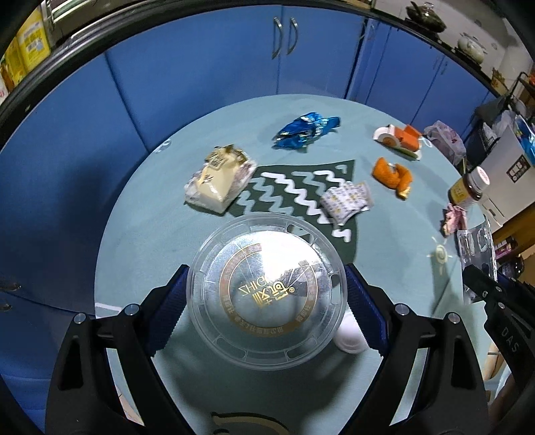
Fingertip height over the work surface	1.6 in
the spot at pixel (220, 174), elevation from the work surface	1.2 in
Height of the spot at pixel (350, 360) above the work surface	0.0 in
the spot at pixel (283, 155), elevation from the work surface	0.0 in
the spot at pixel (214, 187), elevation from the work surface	1.1 in
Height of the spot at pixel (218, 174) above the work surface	1.2 in
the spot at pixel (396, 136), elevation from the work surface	1.0 in
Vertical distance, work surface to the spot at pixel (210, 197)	1.0 in
